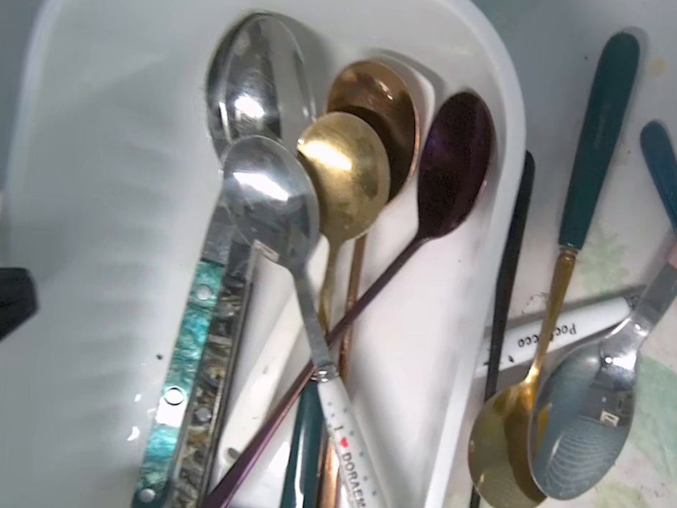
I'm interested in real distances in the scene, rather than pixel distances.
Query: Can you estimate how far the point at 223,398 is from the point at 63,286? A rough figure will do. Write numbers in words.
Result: seven centimetres
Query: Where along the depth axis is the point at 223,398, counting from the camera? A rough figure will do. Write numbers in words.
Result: twenty-three centimetres
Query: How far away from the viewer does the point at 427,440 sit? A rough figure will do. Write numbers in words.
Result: twenty-two centimetres
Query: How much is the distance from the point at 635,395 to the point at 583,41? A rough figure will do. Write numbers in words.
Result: fourteen centimetres
